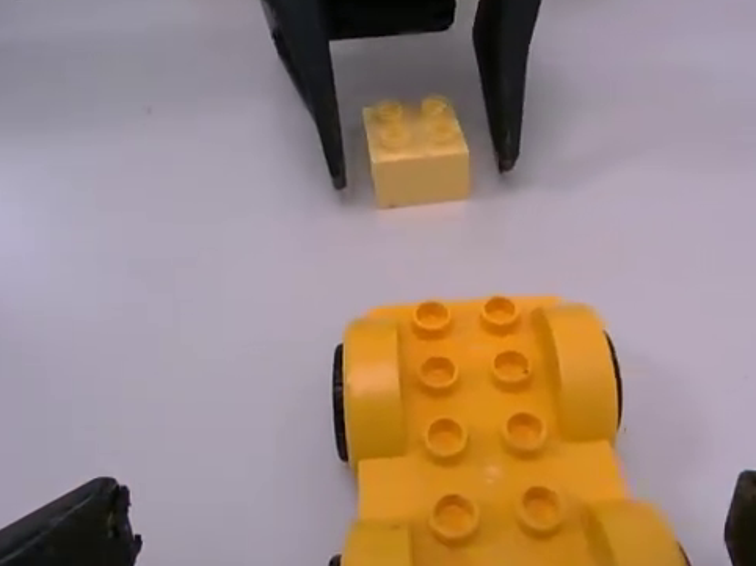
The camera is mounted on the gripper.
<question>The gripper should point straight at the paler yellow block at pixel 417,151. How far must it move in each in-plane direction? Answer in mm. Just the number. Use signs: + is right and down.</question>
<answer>[-4, -25]</answer>
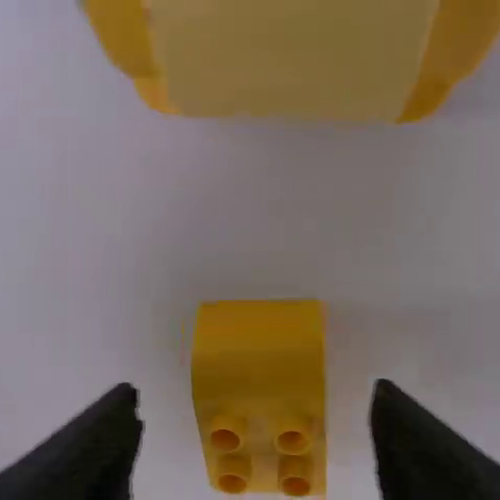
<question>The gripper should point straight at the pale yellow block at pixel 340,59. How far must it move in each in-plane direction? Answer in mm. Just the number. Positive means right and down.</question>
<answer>[+10, -73]</answer>
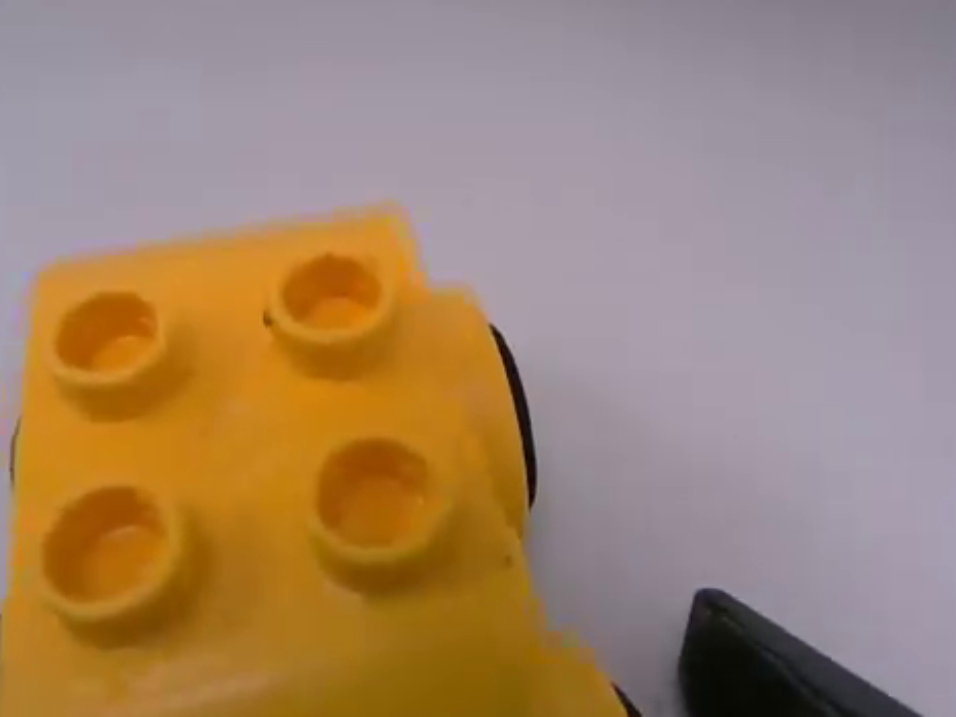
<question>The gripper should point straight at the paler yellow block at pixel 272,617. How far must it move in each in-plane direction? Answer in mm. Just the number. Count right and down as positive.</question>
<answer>[-8, -26]</answer>
